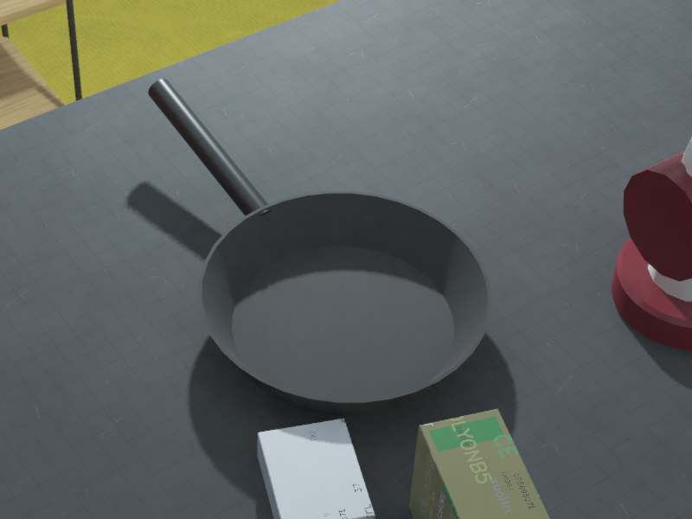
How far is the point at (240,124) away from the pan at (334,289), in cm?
24 cm.
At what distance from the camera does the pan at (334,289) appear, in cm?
135 cm.
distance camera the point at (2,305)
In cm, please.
132 cm.
